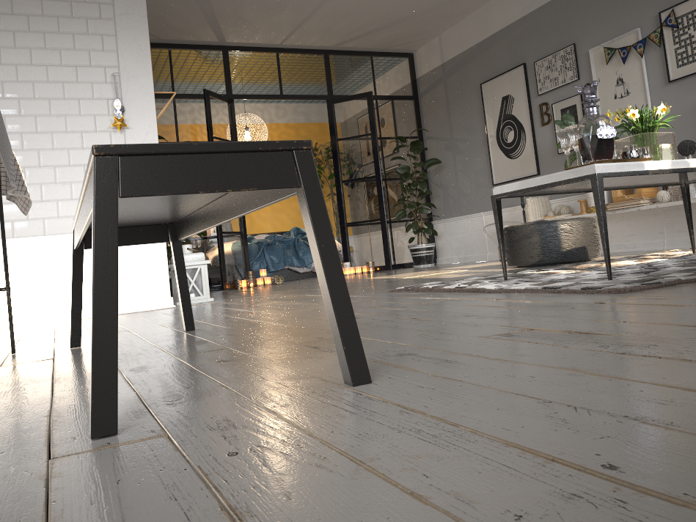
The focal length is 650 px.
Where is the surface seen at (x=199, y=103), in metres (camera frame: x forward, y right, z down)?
(7.74, -1.80, -1.91)

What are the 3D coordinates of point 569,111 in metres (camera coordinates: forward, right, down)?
(6.39, 2.22, -1.49)

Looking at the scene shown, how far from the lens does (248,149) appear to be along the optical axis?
3.82 ft

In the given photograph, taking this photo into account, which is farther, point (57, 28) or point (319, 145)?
point (319, 145)

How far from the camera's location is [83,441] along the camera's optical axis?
988 millimetres

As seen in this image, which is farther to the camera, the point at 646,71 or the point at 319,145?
the point at 319,145

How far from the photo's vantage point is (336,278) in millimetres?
1183

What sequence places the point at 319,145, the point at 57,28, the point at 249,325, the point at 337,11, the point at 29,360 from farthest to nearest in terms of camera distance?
the point at 319,145
the point at 337,11
the point at 57,28
the point at 249,325
the point at 29,360

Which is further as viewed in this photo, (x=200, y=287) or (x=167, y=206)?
(x=200, y=287)

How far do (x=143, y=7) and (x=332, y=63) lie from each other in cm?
400

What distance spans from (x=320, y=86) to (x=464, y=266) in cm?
324

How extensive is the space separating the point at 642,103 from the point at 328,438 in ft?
18.6

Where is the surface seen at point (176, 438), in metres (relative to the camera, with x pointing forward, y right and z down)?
(0.94, -0.24, 0.25)

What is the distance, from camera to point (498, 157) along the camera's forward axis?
7.50m

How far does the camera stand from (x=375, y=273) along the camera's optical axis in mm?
7992

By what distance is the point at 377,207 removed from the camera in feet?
27.1

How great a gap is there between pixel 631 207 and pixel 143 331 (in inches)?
168

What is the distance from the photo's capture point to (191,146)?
3.68 ft

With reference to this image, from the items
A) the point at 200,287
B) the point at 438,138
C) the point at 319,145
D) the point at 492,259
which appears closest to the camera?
the point at 200,287

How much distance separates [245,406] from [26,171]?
13.1ft

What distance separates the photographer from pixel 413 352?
4.84 feet

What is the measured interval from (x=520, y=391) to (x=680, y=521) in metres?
0.48

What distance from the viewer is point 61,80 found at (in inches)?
178
